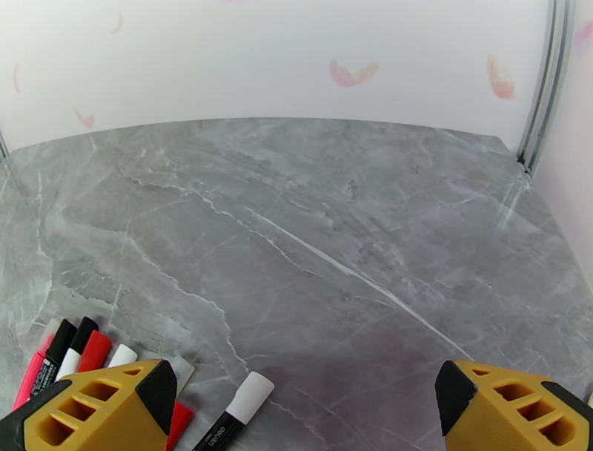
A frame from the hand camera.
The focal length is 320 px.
Query: Which way does the black cap at (87, 326) slide in the picture if it's pulled away from the white cap at (256, 387), left or right?
a: left
b: right
Result: a
Query: Cutting a strip off one side of this photo to lose the white cap at (256, 387) but keep the red cap at (97, 348), which side should I cut, left or right?
a: left
b: right
Result: b
Query: Would shifting the gripper slightly leftward, as seen by the camera, bring it nearer to the black cap at (87, 326)?
a: no
b: yes
Result: b
